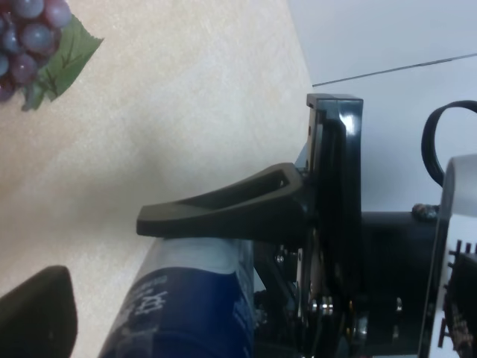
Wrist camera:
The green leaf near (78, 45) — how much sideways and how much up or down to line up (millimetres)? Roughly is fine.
106 millimetres to the left, then 42 millimetres up
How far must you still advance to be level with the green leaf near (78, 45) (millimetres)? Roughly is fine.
199 millimetres
